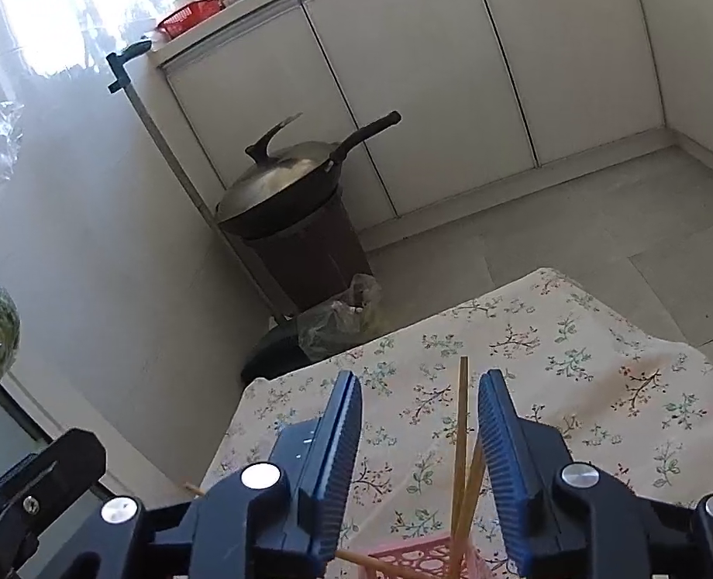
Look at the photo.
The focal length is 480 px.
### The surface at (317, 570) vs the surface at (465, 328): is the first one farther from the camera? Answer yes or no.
No

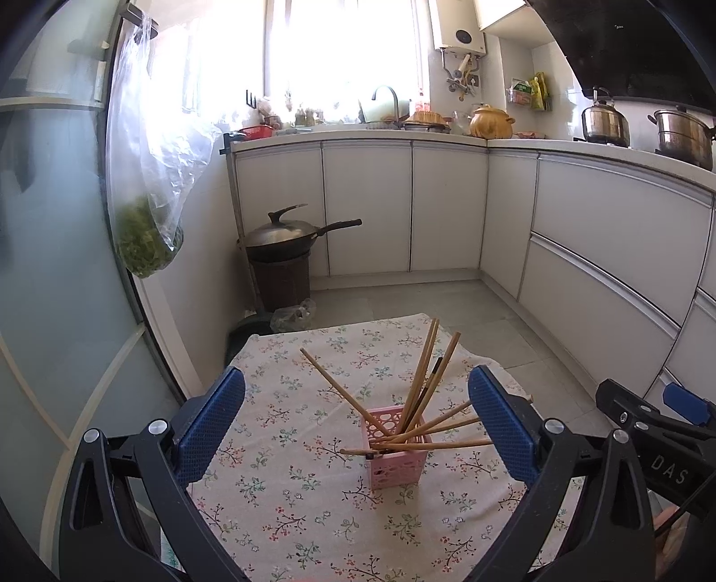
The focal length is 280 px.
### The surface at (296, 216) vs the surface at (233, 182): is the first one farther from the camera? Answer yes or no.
Yes

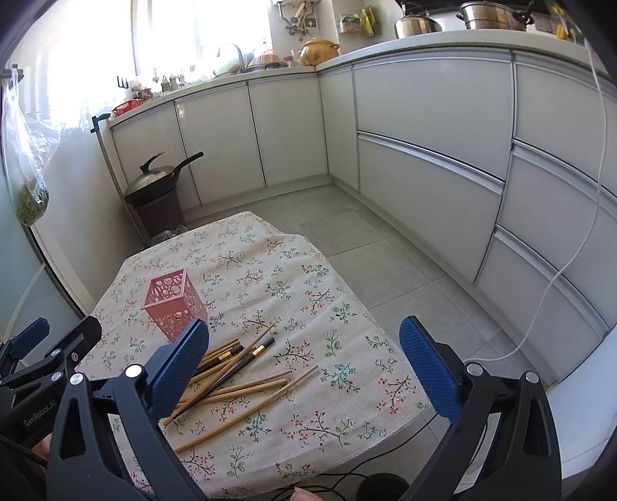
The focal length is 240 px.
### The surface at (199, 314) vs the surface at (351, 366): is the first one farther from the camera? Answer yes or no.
Yes

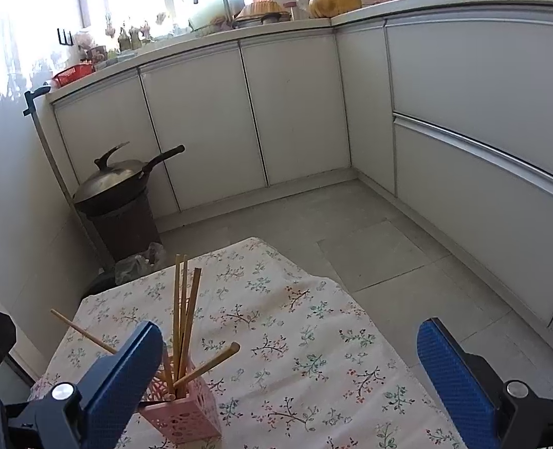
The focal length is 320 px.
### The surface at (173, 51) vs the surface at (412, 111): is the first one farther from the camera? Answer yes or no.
Yes

